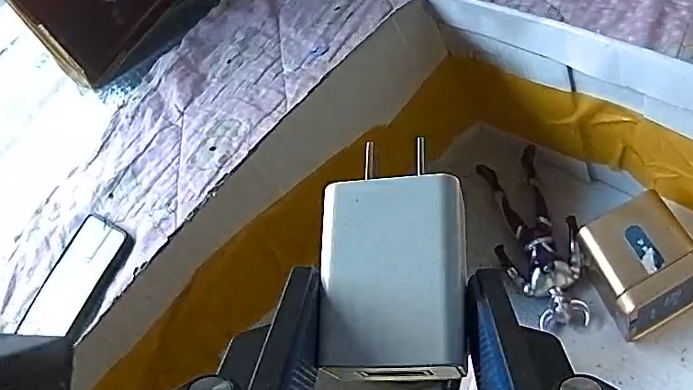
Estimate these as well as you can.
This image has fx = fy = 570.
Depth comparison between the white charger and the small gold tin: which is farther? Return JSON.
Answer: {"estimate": "small gold tin"}
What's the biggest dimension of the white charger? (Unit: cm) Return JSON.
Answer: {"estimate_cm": 4.3}
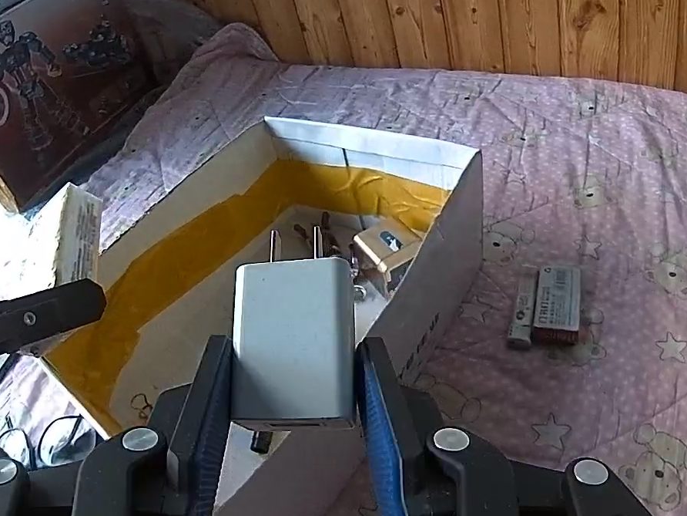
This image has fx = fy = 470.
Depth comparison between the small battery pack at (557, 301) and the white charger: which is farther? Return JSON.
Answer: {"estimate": "small battery pack"}
